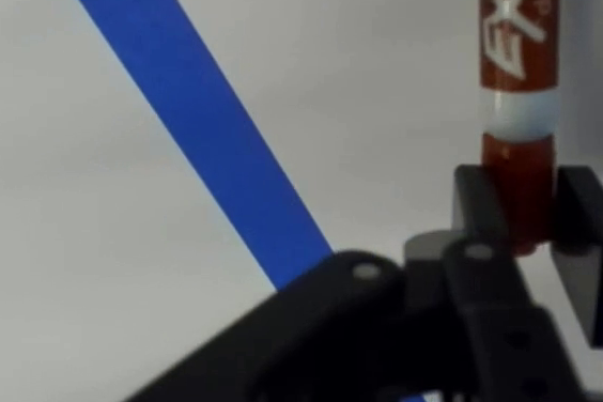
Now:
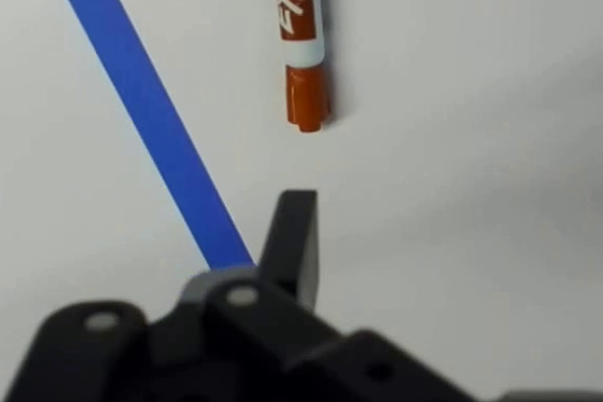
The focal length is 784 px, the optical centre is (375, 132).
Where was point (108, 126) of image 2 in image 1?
[163, 199]
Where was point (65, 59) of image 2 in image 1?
[84, 105]
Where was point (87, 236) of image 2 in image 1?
[132, 341]
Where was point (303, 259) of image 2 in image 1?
on the gripper
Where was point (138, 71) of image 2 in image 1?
[214, 119]
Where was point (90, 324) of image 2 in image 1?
on the gripper
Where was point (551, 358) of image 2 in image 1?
out of view
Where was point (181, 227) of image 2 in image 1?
hidden
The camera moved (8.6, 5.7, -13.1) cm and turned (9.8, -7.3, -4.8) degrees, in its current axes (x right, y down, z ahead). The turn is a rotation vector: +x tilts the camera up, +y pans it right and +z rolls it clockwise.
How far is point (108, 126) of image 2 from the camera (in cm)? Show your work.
Same point in image 1: (163, 199)
Lens distortion: small
Corrected for the turn = (163, 199) rotated by (-9.8, 7.3, 4.8) degrees = (253, 320)
Shift in y = 320 - 126 = 194 px
Pixels from centre = 320 - 132 = 188 px
Depth = (focal length · move down - pixels from centre · move ahead) / shift = (784 · 5.7 - 188 · (-13.1)) / 194 = (4468.8 - (-2462.8)) / 194 = 6931.6 / 194 = 35.7 cm
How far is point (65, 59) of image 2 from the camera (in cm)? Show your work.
Same point in image 1: (84, 105)
Lens distortion: small
Corrected for the turn = (84, 105) rotated by (-9.8, 7.3, 4.8) degrees = (189, 219)
Shift in y = 219 - 59 = 160 px
Pixels from centre = 219 - 132 = 87 px
Depth = (focal length · move down - pixels from centre · move ahead) / shift = (784 · 5.7 - 87 · (-13.1)) / 160 = (4468.8 - (-1139.7)) / 160 = 5608.5 / 160 = 35.1 cm
